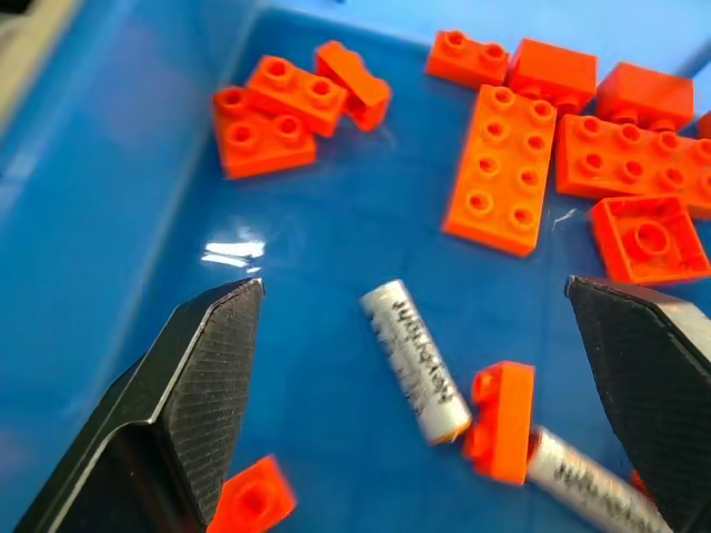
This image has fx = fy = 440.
What's the range from the camera to the small orange brick at pixel <500, 419>? Measure in mm. Answer in JSON. -> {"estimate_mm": 119}
would the small orange brick at pixel <500, 419> be more than 30 mm across
Answer in JSON. -> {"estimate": false}
How long is the small orange brick at pixel <500, 419>? Measure in mm. Answer in JSON. -> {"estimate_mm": 31}
